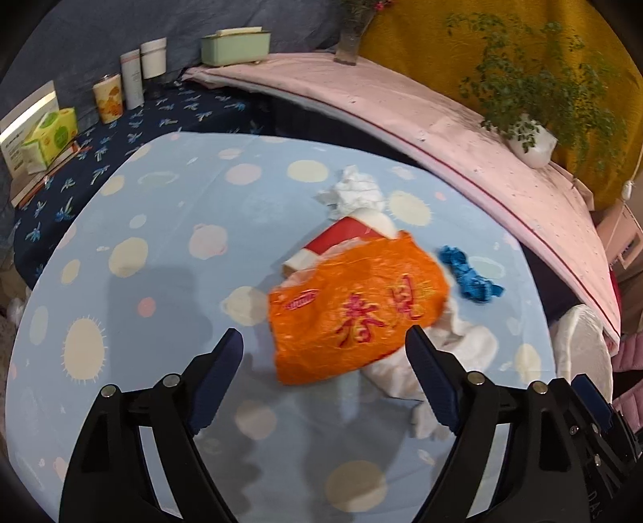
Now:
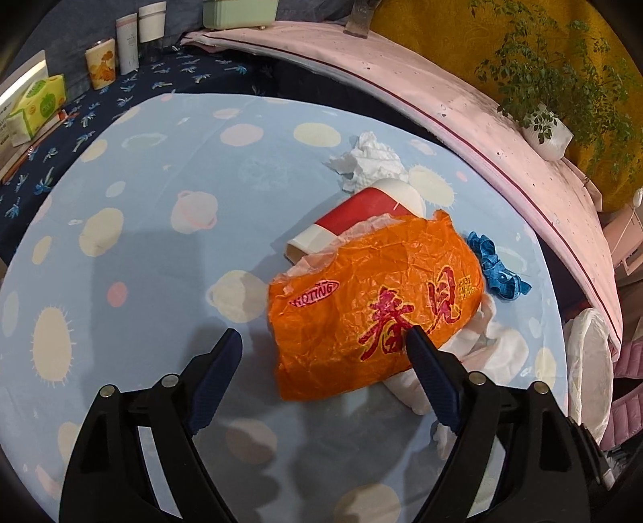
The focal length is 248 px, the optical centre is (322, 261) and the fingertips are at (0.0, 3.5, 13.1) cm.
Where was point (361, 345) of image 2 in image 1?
[337, 335]
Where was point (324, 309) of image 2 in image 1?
[309, 310]
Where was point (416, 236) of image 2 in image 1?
[379, 253]
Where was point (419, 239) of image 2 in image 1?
[381, 255]
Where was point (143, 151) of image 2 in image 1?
[158, 188]
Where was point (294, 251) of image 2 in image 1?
[288, 270]
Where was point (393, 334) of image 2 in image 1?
[364, 328]
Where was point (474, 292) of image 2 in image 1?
[435, 294]
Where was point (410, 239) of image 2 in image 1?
[374, 256]
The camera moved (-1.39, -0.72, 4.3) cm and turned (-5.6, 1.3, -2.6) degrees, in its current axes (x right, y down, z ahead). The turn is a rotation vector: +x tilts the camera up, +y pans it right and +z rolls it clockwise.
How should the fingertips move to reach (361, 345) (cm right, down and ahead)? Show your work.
In image 1: (337, 335)
Lens distortion: small
Without the rotation = (337, 335) rotated by (5.6, -1.3, 2.6) degrees = (328, 310)
Shift in y = 310 - 345 = -35 px
Pixels from centre = 310 - 261 = 49 px
Depth = (focal length * move down - pixels from centre * move ahead) / shift = (248 * (-0.72) - 49 * 4.3) / (-35) = (-178.56 - 210.7) / (-35) = -389.26 / (-35) = 11.1 cm
Right of the camera ~ 1.9 cm
Down from the camera ~ 4.0 cm
From the fingertips = (right, down, depth) - fingertips = (1.9, 4.0, 11.1) - (0.0, 3.5, 13.1) = (1.9, 0.5, -2.0) cm
If I closed now, would that point be between the fingertips? yes
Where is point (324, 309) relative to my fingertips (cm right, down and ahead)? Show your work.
In image 1: (309, 310)
Lens distortion: small
Without the rotation = (309, 310) rotated by (5.6, -1.3, 2.6) degrees = (302, 285)
Shift in y = 285 - 309 = -24 px
Pixels from centre = 285 - 261 = 24 px
Depth = (focal length * move down - pixels from centre * move ahead) / shift = (248 * (-0.72) - 24 * 4.3) / (-24) = (-178.56 - 103.2) / (-24) = -281.76 / (-24) = 11.7 cm
Right of the camera = (x - centre x) * depth / focal length = (324 - 322) * 11.7 / 248 = 0.1 cm
Down from the camera = (y - centre y) * depth / focal length = (309 - 261) * 11.7 / 248 = 2.3 cm
From the fingertips = (right, down, depth) - fingertips = (0.1, 2.3, 11.7) - (0.0, 3.5, 13.1) = (0.1, -1.2, -1.4) cm
If I closed now, would that point be between the fingertips? maybe
